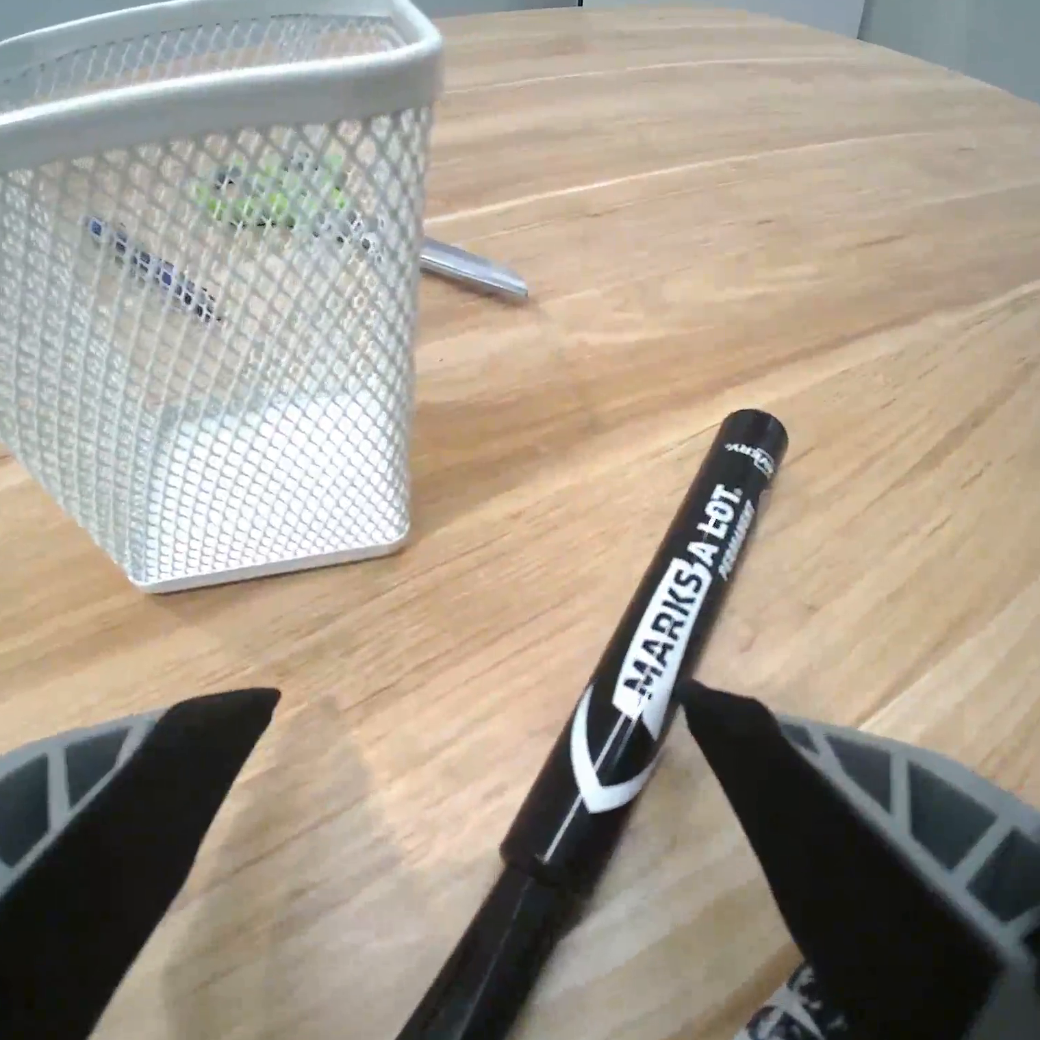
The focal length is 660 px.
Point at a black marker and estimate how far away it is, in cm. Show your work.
Position in the image: (572, 818)
Endpoints: (563, 730), (649, 776)
Apparent span = sqrt((649 - 563)^2 + (776 - 730)^2) = 98 px
Real span ≈ 1.8 cm
Depth = focal length * real span / apparent span = 660 * 1.8 / 98 = 12.1 cm
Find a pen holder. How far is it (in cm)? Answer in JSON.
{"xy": [140, 224], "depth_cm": 8.6}
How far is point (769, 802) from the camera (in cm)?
8.6
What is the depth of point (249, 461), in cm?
13.2
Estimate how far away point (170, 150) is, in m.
0.078
